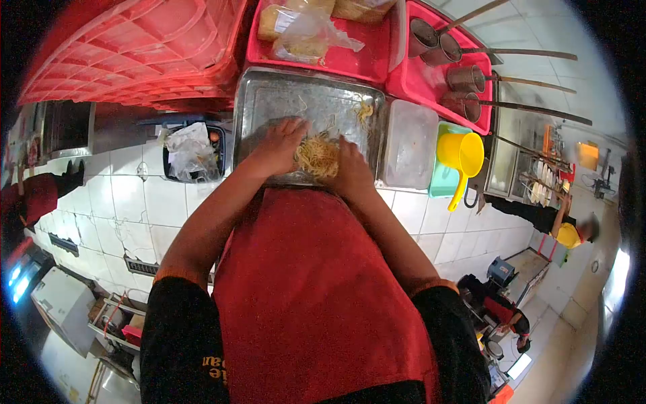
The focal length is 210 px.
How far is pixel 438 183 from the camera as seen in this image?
2.122ft

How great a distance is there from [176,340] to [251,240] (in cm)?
22.9

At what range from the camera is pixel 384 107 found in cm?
49.8

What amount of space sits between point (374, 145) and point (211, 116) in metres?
0.713

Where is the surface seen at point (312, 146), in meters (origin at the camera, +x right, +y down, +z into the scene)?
(-0.014, -0.136, 0.491)

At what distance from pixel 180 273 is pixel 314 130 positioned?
440 mm

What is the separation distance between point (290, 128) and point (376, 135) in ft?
0.776

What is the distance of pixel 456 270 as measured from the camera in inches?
87.37

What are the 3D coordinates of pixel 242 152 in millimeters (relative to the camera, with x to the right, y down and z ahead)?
(-191, -126, 487)

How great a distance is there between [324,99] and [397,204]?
1.383 m

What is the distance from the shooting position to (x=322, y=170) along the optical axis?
0.520 meters

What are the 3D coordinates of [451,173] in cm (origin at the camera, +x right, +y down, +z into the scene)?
(49.8, -11.0, 65.7)

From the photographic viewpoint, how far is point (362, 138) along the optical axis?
543 mm

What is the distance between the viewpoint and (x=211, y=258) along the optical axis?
30.2cm

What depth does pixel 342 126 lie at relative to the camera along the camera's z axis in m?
0.522

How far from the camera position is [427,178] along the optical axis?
0.563 m

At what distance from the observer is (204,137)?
80.4 centimetres

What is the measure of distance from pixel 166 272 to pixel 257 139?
14.61 inches
